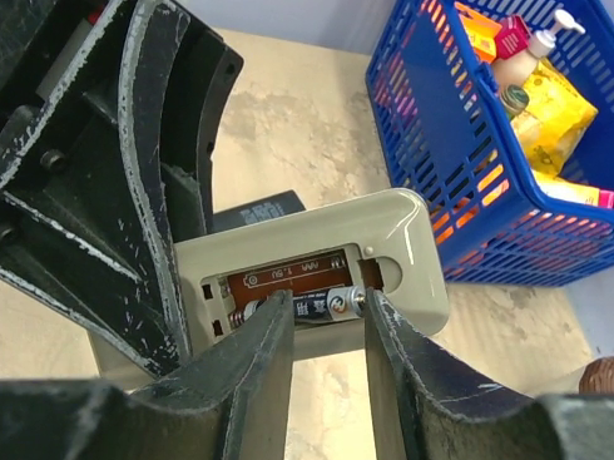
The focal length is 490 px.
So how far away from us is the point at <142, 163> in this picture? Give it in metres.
0.152 m
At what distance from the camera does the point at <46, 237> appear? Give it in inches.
6.5 in
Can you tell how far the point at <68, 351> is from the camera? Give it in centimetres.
38.4 cm
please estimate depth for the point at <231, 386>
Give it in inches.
3.0 in
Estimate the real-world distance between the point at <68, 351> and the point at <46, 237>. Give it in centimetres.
25.8 cm
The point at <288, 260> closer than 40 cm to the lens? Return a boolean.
True
